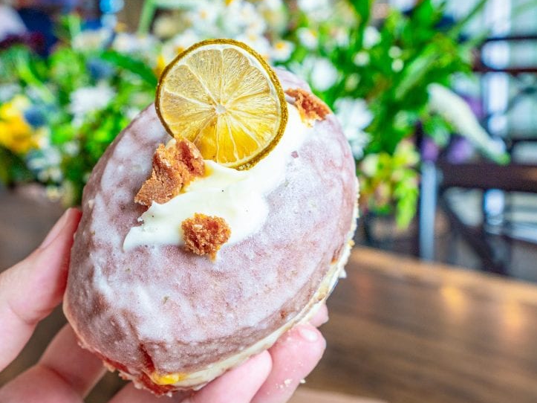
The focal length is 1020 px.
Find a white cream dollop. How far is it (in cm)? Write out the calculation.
Position in the image: (223, 195)
Opposite edges: (125, 250), (310, 129)
Apparent size = √((310 - 125)² + (250 - 129)²) = 221 px
Actual size ≈ 5.9 cm
Depth = focal length · actual size / apparent size = 1020 · 5.9 / 221 = 27.2 cm
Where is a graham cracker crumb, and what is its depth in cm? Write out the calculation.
Position in the image: (171, 172)
Opposite edges: (140, 204), (195, 146)
Apparent size = √((195 - 140)² + (204 - 146)²) = 80 px
Actual size ≈ 2.1 cm
Depth = focal length · actual size / apparent size = 1020 · 2.1 / 80 = 26.8 cm
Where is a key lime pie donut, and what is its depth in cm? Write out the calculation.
Position in the image: (209, 222)
Opposite edges: (128, 378), (289, 73)
Apparent size = √((289 - 128)² + (378 - 73)²) = 345 px
Actual size ≈ 9.2 cm
Depth = focal length · actual size / apparent size = 1020 · 9.2 / 345 = 27.2 cm
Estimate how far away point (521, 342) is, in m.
0.393
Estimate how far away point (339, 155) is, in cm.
28.7
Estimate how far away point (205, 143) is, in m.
0.275
